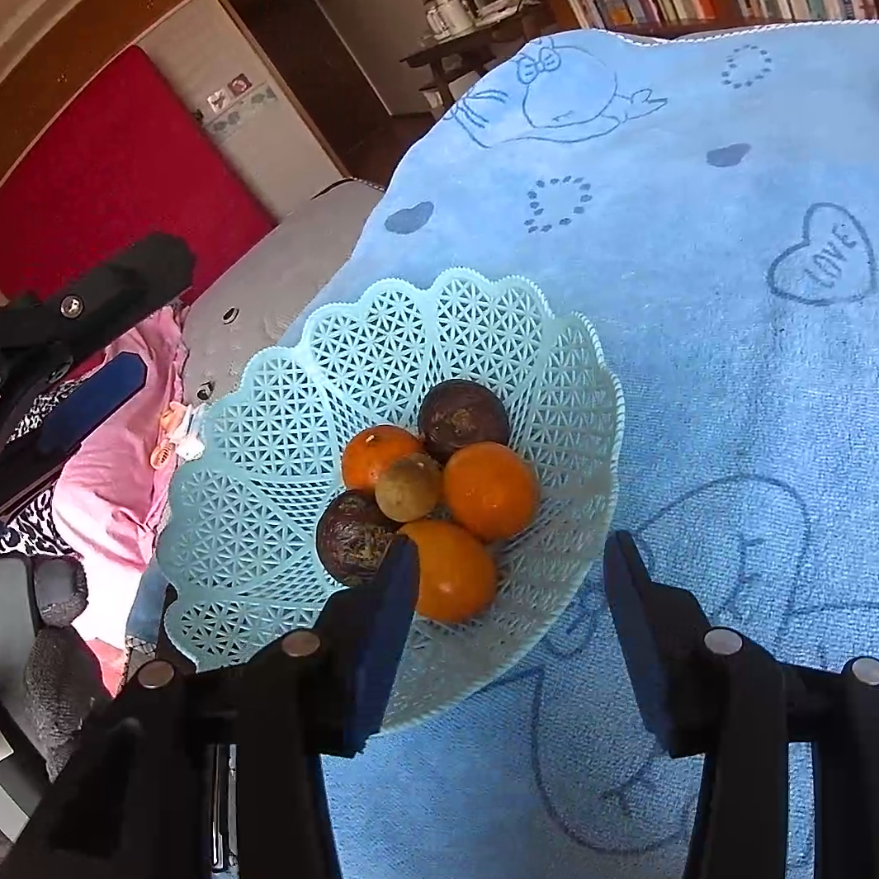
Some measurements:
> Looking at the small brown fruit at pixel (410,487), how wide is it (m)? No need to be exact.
0.03
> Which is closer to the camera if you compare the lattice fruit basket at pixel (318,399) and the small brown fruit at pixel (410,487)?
small brown fruit
